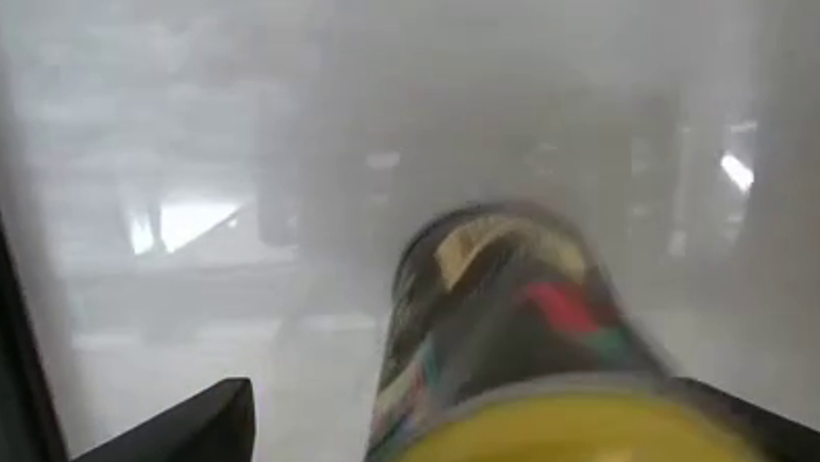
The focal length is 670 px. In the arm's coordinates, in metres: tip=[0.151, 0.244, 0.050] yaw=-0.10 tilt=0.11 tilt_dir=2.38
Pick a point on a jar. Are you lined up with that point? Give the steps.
Jar: pixel (566, 458)
Going straight down, the gripper lands at: (466, 309)
Gap right in the picture ≈ 0.007 m
Gap up in the picture ≈ 0.023 m (as if seen from straight overhead; perspective puts the point's pixel below the landing spot)
Picture right, in the arm's axes = (cos(yaw), sin(yaw)) = (cos(-0.10), sin(-0.10)) = (0.995, -0.100)
Picture up, in the arm's axes = (-sin(yaw), cos(yaw)) = (0.100, 0.995)
Move = gap right * picture right + gap up * picture up = 0.007 * (0.995, -0.100) + 0.023 * (0.100, 0.995) = (0.009, 0.022) m
Goal = tip + move = (0.151, 0.244) + (0.009, 0.022) = (0.160, 0.266) m
Length of the move = sqrt(0.009^2 + 0.022^2) = 0.024 m
Lined up (within 0.02 m)? 0.024 >= 0.02, so no
